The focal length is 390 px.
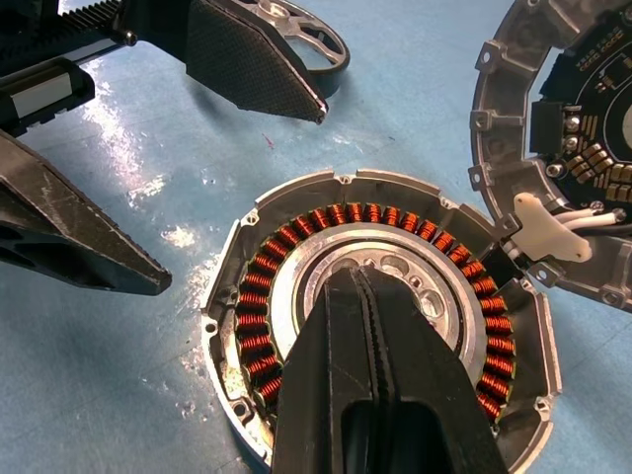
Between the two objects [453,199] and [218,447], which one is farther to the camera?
[453,199]

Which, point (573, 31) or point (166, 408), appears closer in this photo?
point (573, 31)

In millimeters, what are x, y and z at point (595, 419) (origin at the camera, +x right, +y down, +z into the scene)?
(97, 62, 131)

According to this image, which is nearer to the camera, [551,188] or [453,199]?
[551,188]

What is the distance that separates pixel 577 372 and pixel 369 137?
5.30 inches

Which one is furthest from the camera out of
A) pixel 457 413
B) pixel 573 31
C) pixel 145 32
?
pixel 145 32

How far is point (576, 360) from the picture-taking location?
0.464 feet

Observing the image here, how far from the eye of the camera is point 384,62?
0.784 ft

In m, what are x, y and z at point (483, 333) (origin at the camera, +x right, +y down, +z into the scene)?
(0.051, 0.028, 0.114)

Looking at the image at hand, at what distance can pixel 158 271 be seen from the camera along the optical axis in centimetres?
8.4

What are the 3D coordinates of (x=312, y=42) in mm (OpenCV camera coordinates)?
(1, -104, 206)

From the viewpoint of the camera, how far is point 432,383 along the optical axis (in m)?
0.061

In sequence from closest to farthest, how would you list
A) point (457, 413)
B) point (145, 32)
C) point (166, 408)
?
point (457, 413)
point (166, 408)
point (145, 32)

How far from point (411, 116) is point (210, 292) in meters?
0.160

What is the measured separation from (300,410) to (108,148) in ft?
0.526

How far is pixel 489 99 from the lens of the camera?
0.379 feet

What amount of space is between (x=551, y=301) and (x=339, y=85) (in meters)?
0.151

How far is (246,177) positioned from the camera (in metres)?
0.173

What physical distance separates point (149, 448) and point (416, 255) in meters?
0.099

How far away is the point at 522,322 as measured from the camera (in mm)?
117

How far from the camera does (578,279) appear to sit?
0.355 feet

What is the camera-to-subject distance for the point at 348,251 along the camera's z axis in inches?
4.88

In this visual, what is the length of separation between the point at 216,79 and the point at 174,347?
0.335 ft
